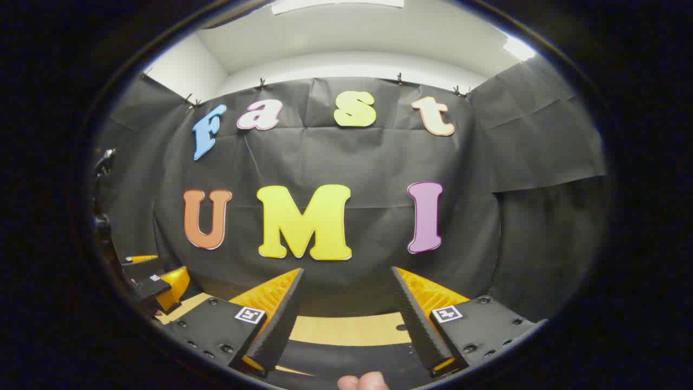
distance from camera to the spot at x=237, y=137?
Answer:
601 mm
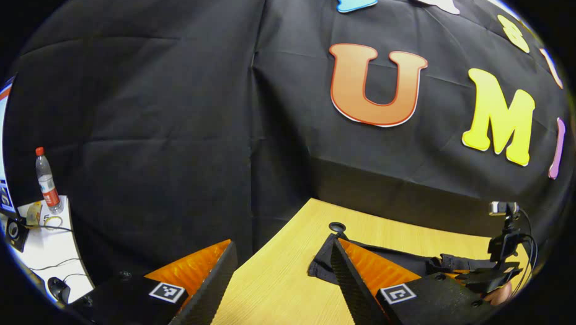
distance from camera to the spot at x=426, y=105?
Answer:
433 mm
